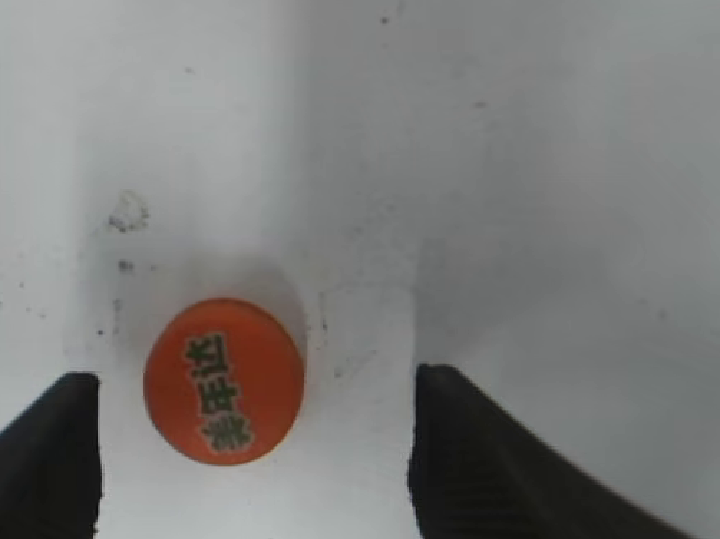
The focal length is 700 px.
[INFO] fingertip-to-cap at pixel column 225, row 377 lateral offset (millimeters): left: 5
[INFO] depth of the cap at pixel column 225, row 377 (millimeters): 123
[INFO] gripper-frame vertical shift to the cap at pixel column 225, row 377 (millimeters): up: 6
